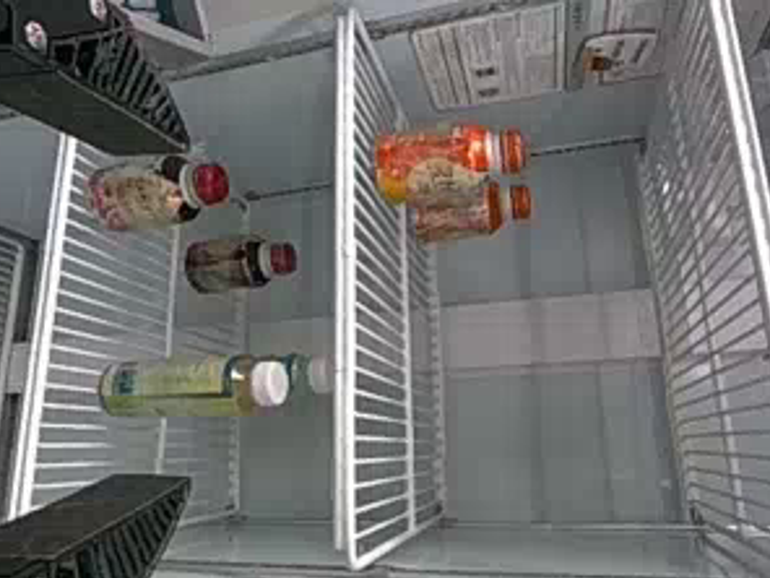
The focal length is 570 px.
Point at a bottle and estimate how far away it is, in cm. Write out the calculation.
Pixel: (212, 386)
Edges: (193, 360), (193, 415)
Size in the image = 415 − 360 = 55 px
True size ≈ 5.1 cm
Depth = focal length × true size / size in the image = 570 × 5.1 / 55 = 52.9 cm
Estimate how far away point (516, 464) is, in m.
0.695
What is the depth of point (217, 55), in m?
0.547
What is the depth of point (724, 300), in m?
0.443
